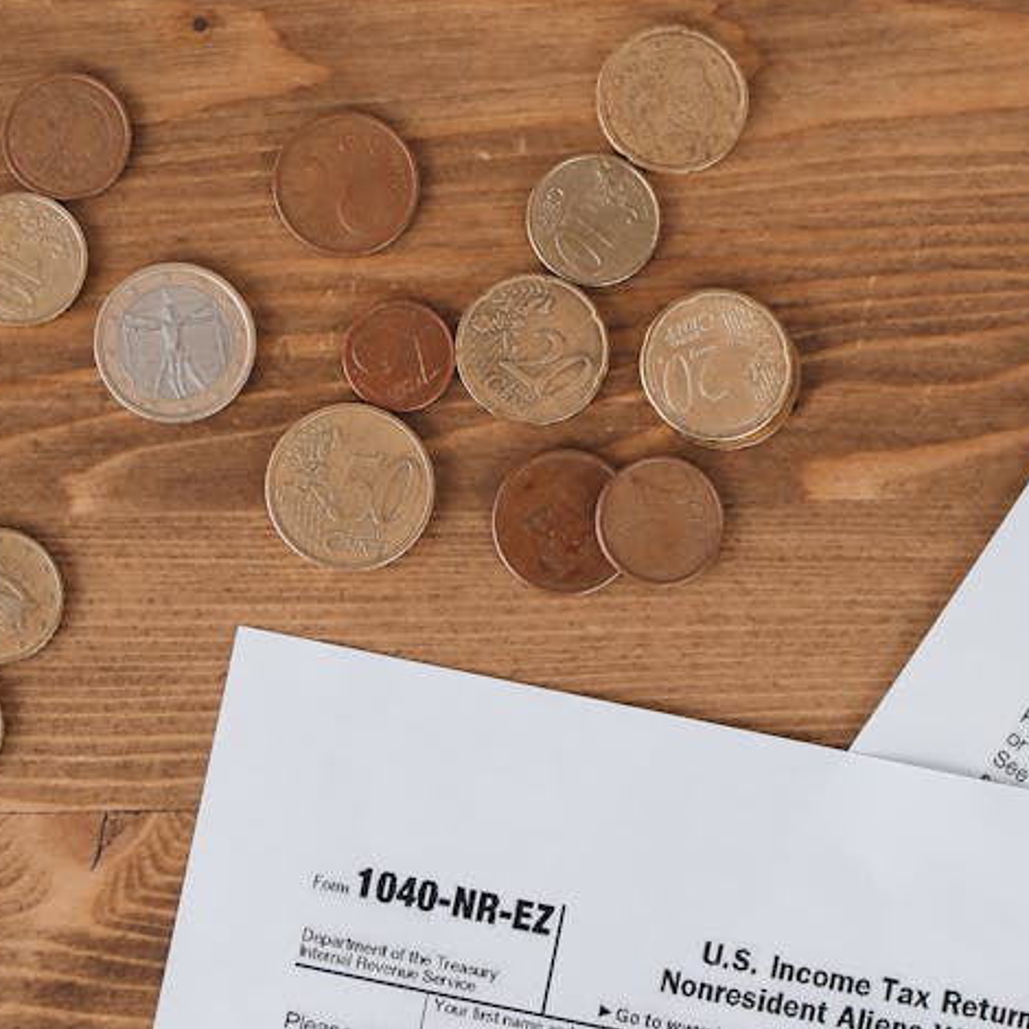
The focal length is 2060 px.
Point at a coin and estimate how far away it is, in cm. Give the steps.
Location: (349, 487)
Endpoints: (268, 460), (430, 515)
Apparent span = √((430 − 268)² + (515 − 460)²) = 171 px
Real span ≈ 2.5 cm
Distance from the camera = focal length × real span / apparent span = 2060 × 2.5 / 171 = 30.1 cm
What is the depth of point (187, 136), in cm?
30.2
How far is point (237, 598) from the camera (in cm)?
30.2
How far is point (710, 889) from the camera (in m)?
0.301
